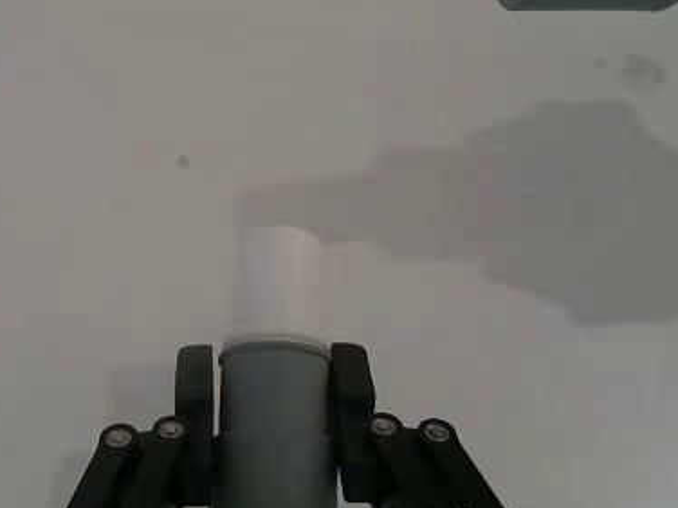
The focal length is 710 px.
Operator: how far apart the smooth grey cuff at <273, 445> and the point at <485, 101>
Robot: About 20.5 cm
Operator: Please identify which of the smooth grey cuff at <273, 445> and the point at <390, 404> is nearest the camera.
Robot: The smooth grey cuff at <273, 445>
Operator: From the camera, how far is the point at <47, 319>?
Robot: About 21.6 cm
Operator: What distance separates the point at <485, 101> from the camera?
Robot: About 30.7 cm
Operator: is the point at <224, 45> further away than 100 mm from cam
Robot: Yes
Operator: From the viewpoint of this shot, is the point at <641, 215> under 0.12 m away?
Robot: No
